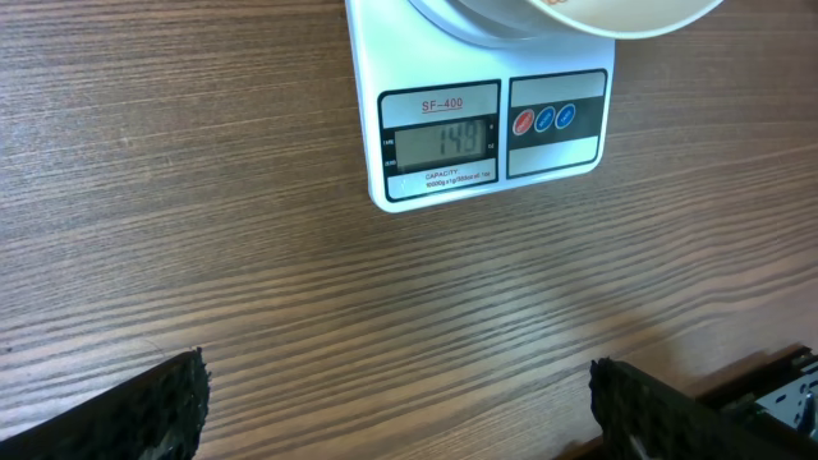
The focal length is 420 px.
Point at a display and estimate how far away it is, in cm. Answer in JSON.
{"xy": [453, 141], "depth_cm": 21.6}
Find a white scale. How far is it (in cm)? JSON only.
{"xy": [483, 96], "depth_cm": 21.3}
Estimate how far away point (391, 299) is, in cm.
24.7
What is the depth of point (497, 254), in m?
0.27
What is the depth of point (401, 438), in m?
0.28
